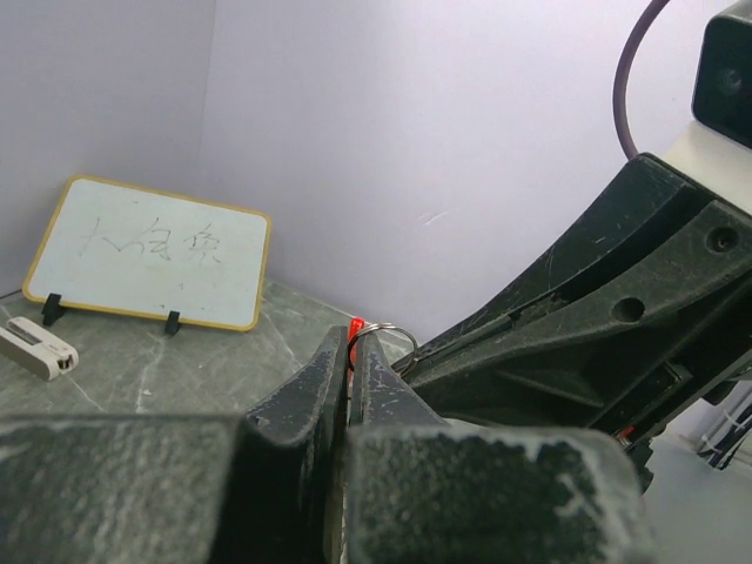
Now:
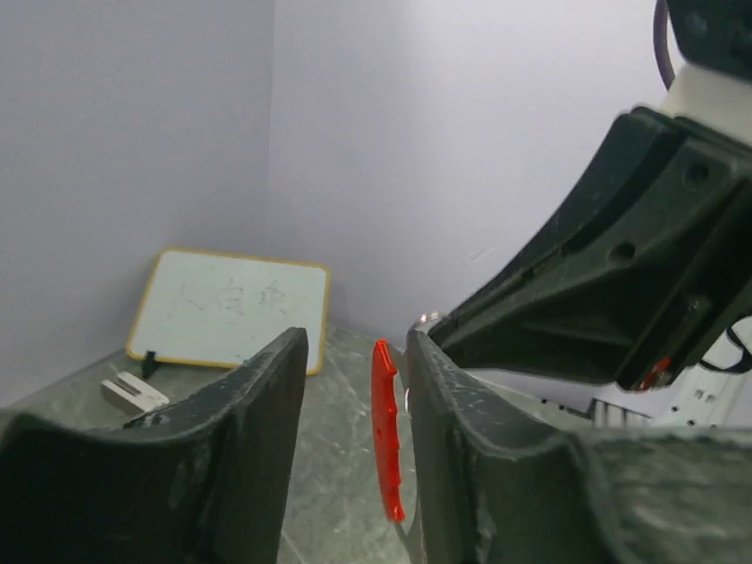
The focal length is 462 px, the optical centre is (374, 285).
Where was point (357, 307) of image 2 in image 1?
[297, 262]
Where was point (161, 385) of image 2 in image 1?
[67, 335]
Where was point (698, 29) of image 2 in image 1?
moved
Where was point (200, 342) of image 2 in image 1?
[117, 287]
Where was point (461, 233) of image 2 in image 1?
[415, 192]
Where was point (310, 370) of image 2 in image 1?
[245, 326]
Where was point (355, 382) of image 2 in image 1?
[292, 342]
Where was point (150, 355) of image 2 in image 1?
[55, 298]
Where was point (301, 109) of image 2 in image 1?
[250, 33]
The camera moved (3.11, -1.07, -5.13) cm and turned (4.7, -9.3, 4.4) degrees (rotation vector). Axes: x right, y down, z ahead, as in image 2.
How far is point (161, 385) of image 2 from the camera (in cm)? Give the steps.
In image 1: (67, 335)
Lens distortion: small
Without the rotation = (67, 335) rotated by (-4.7, 9.3, -4.4) degrees = (168, 387)
Shift in x = 168 - 161 = 7 px, too small to triangulate
Estimated depth: about 68.0 cm
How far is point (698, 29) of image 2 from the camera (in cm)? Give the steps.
In image 1: it moved, so can't triangulate
Estimated depth: about 16.1 cm
